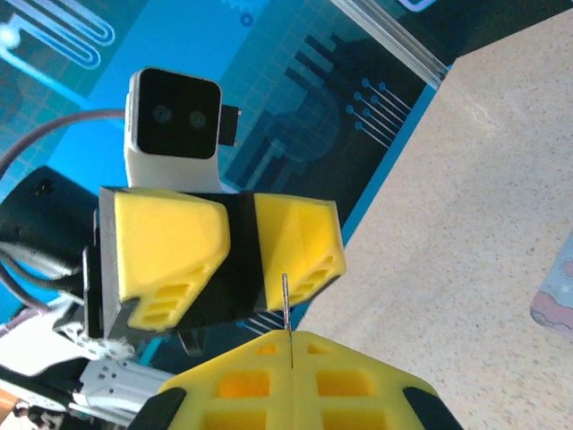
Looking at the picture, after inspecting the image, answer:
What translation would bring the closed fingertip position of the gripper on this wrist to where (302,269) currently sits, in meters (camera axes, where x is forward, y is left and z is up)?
(0.049, -0.004, 0.014)

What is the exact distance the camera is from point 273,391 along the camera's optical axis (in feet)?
0.208

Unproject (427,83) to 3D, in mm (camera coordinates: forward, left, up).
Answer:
(858, -344, 332)

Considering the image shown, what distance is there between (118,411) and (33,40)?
657mm

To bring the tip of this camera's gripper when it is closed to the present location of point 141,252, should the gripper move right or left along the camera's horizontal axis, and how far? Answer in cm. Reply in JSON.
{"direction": "left", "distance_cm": 4.5}

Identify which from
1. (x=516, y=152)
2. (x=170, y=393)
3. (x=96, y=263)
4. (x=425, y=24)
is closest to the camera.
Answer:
(x=170, y=393)

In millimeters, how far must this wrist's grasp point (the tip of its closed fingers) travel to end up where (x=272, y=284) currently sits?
70

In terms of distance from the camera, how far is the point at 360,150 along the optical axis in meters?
0.838

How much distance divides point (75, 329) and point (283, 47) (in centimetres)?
69.0

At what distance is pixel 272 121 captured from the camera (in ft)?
2.550

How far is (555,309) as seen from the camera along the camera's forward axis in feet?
0.871

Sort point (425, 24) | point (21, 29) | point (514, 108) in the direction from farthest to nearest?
point (425, 24) > point (21, 29) > point (514, 108)

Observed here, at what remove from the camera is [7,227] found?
19.7 cm

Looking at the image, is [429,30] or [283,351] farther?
[429,30]

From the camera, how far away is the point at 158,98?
16.6 centimetres

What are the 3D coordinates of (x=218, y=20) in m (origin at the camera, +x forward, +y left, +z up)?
(0.724, 0.143, 0.413)

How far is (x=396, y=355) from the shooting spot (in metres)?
0.478

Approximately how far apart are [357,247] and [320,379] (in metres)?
0.661

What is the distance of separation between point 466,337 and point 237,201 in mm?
349

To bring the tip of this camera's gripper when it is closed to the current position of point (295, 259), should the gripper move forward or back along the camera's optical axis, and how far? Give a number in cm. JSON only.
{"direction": "forward", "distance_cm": 5.3}

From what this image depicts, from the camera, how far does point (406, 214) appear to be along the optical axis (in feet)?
2.071

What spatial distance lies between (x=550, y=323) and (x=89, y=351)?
376 mm

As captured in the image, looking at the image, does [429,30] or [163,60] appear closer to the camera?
[163,60]

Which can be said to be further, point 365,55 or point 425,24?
point 365,55

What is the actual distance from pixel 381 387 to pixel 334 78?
32.33 inches

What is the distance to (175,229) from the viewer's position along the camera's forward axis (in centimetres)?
10.5

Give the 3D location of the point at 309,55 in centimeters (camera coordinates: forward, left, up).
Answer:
(77.9, -4.8, 36.5)
